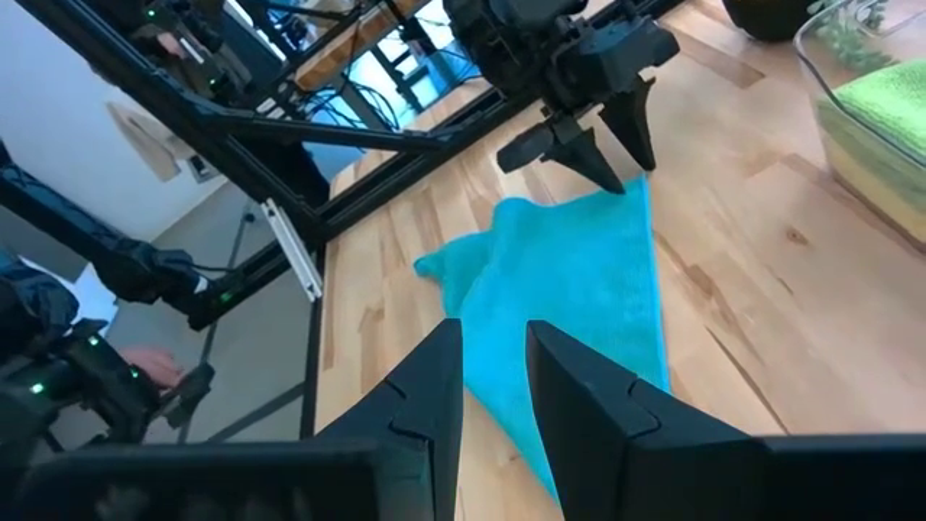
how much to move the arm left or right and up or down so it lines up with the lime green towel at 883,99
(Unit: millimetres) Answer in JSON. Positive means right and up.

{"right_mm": 234, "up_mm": 47}

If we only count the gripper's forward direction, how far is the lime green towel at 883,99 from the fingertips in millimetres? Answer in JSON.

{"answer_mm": 190}

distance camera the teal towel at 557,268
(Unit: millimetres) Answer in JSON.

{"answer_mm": 422}

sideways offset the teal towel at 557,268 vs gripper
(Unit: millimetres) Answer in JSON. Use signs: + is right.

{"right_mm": 76}

